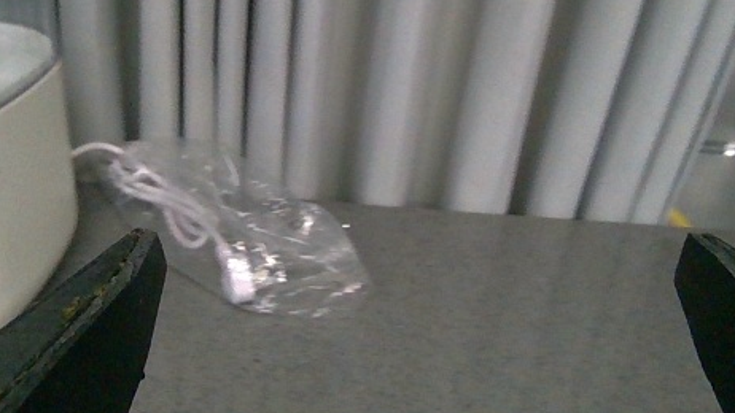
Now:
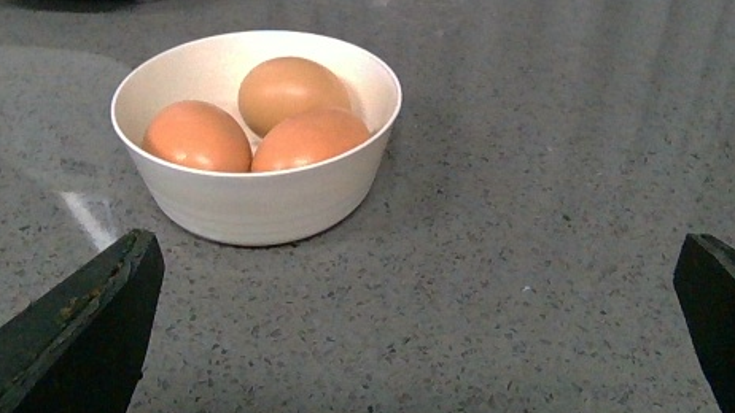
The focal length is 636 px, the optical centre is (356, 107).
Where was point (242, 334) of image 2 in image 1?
out of view
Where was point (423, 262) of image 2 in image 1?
out of view
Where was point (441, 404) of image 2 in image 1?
out of view
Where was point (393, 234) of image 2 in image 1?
out of view
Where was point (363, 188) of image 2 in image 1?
out of view
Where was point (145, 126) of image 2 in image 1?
out of view
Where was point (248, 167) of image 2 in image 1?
out of view
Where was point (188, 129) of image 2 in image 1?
out of view
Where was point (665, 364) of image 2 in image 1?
out of view
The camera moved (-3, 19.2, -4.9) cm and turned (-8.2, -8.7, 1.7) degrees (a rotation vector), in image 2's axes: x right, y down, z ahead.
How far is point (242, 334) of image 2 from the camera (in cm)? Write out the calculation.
In image 1: out of view, so can't triangulate
Depth ≈ 21.7 cm
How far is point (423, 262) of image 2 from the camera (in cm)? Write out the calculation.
In image 1: out of view, so can't triangulate
Depth ≈ 24.7 cm
